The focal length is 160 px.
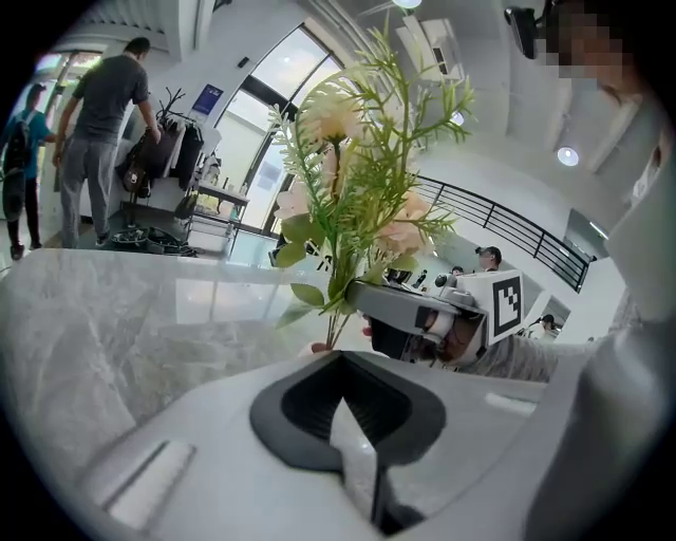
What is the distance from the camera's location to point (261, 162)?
8.196ft

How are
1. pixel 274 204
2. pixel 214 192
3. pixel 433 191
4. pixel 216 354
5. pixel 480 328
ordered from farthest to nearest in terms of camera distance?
pixel 433 191
pixel 274 204
pixel 214 192
pixel 216 354
pixel 480 328

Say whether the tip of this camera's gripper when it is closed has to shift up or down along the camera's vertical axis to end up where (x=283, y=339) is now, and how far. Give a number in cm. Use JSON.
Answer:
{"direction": "down", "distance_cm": 8.7}

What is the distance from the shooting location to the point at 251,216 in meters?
2.964

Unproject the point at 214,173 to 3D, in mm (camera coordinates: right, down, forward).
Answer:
(-1778, -1412, 1711)

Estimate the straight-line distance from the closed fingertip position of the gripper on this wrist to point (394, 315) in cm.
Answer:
5.3

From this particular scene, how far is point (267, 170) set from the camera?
2.666 m

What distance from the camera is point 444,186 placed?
147.25 inches

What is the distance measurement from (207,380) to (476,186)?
550.0cm

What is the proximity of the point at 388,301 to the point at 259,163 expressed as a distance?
3498 millimetres

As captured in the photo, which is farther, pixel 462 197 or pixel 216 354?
pixel 462 197

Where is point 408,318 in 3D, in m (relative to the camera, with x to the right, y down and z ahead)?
(0.062, 0.042, 0.136)

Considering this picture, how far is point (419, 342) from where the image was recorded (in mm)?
170

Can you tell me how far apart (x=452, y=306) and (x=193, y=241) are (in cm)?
267.7

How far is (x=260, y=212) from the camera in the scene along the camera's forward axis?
9.979 ft

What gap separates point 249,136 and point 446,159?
511.9cm

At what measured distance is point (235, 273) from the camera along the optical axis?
42.4 centimetres

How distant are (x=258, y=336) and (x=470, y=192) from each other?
5.252m

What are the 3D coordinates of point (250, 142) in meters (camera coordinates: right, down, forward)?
(-1.598, -2.348, 2.167)

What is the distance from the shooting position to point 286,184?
120.28 inches

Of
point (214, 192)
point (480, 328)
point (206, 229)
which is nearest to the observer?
point (480, 328)

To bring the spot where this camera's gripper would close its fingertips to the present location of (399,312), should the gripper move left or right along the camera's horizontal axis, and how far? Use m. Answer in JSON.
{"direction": "right", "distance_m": 0.046}

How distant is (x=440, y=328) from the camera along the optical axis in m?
0.132

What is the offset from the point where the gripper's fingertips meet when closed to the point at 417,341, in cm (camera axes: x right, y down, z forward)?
(8.4, 2.9, 6.1)

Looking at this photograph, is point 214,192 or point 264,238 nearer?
point 214,192

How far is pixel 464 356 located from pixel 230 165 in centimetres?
351.8

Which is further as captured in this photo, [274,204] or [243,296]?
[274,204]
